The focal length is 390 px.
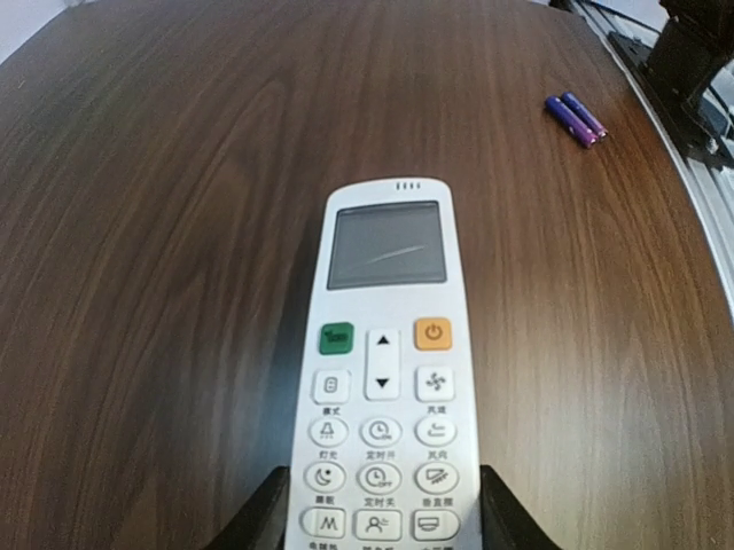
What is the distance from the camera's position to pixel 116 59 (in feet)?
0.772

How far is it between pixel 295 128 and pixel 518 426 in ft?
0.576

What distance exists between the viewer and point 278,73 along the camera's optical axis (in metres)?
0.216

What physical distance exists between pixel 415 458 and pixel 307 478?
26 mm

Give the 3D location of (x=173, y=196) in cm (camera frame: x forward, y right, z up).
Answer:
(16.5, -9.8, 4.4)

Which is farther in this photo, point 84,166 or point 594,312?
point 84,166

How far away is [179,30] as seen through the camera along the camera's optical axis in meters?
0.255

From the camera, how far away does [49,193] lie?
16.4 centimetres

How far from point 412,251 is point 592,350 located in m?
0.089

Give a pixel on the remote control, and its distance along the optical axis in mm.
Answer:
[381,379], 94 mm

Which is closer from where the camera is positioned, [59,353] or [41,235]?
[59,353]

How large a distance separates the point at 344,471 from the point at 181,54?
0.302 meters

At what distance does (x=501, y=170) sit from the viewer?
0.606 feet

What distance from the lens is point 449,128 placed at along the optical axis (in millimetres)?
197

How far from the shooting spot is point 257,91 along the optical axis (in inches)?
8.12

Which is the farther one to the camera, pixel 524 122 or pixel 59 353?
pixel 524 122

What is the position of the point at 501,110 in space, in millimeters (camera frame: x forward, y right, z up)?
(211, 76, 108)

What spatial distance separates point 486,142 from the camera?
0.194m
